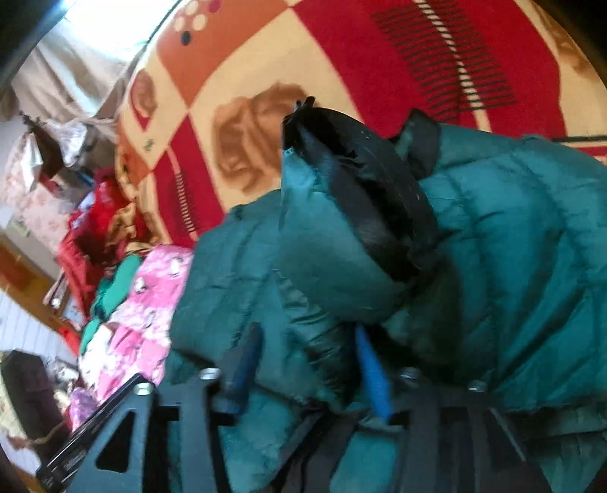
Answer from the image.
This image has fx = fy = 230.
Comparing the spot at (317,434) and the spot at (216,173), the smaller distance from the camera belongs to the spot at (317,434).
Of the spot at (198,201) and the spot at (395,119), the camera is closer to the spot at (395,119).
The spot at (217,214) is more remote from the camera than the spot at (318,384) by 27 centimeters.
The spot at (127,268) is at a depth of 50 centimeters.
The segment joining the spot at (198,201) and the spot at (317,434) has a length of 43 centimeters.
